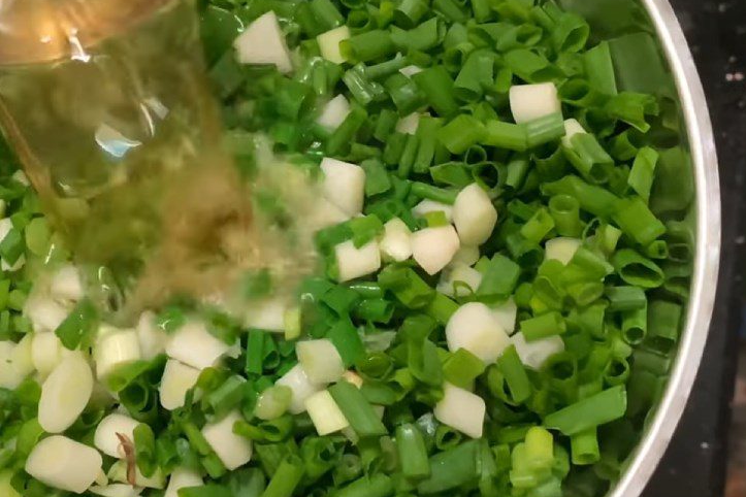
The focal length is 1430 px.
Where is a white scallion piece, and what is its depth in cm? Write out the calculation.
Pixel: (65, 394)
Endpoints: (46, 431), (83, 358)
Apparent span = sqrt((83 - 46)^2 + (431 - 358)^2) = 82 px
Real span ≈ 1.8 cm
Distance from the camera = focal length * real span / apparent span = 1430 * 1.8 / 82 = 31.4 cm
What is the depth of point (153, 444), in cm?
31.3
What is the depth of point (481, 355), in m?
0.312
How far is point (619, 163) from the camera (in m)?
0.328
